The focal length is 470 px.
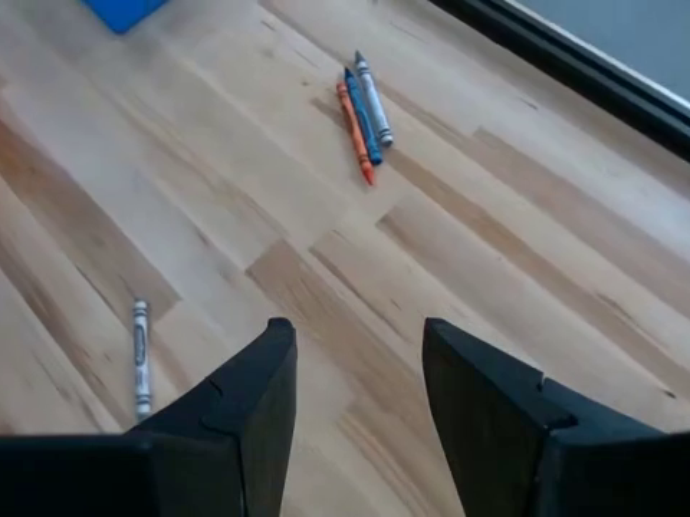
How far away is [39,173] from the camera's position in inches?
14.67

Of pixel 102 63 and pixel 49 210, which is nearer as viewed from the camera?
pixel 49 210

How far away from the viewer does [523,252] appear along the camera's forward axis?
32.7 cm

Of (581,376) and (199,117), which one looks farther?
(199,117)

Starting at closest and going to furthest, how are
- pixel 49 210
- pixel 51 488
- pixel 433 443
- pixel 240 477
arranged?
pixel 51 488 → pixel 240 477 → pixel 433 443 → pixel 49 210

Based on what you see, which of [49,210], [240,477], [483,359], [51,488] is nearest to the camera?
[51,488]

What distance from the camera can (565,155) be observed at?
13.72 inches

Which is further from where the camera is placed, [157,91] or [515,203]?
[157,91]

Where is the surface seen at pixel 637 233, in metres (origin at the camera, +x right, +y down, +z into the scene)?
(0.201, -0.017, 0.327)

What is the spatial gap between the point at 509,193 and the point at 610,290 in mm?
93

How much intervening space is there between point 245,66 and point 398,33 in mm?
134

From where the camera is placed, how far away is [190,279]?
33.5cm

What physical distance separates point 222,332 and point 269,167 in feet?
0.43

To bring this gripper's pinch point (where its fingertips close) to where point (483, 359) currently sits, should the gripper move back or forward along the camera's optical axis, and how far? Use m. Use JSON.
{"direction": "back", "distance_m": 0.027}

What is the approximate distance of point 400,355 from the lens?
12.20 inches

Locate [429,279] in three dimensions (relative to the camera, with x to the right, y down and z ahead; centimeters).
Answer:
(5.8, 1.4, 32.5)

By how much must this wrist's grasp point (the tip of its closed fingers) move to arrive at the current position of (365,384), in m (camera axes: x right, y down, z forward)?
(0.008, 0.064, 0.196)

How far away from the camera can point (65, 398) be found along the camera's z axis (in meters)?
0.31

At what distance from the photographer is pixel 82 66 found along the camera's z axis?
1.329 feet

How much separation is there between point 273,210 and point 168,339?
0.12 meters

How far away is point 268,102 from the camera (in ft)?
1.25

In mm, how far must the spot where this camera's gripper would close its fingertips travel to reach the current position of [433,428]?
211

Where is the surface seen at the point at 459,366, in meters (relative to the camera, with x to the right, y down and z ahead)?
(0.020, 0.019, 0.084)

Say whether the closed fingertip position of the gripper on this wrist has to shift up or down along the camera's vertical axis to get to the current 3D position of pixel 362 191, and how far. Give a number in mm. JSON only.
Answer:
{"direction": "up", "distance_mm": 69}

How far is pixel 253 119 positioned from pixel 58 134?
172 millimetres

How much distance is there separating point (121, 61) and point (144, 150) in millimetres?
100

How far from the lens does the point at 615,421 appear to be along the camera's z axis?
0.06m
